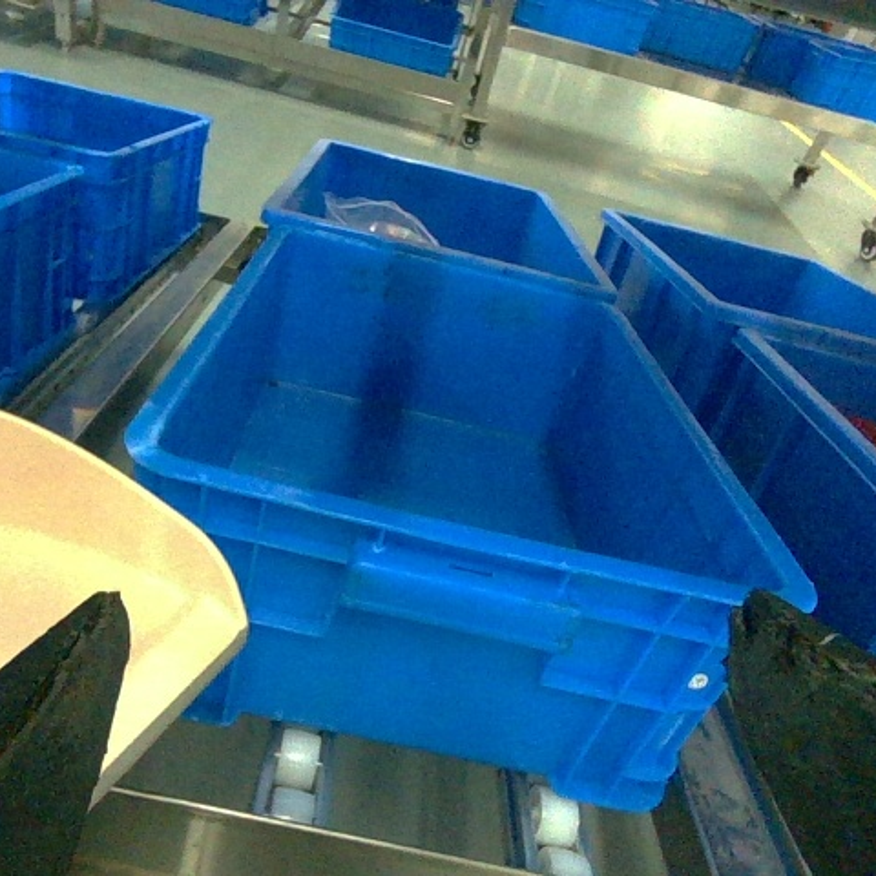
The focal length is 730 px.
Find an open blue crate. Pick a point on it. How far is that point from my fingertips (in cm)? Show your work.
Where the fingertips would meet: at (416, 620), depth ≈ 10.1 cm
Open blue crate: at (469, 475), depth ≈ 67.5 cm
Ahead = object depth - fingertip depth = 67.5 - 10.1 = 57.4 cm
Right of the fingertips ≈ 10.0 cm
Down from the fingertips ≈ -0.4 cm
Total distance = sqrt(ahead^2 + right^2 + down^2) = sqrt(57.4^2 + 10.0^2 + (-0.4)^2) = 58.3 cm
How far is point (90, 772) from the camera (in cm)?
8.9
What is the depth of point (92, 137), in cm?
102.0
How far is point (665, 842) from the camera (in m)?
0.398
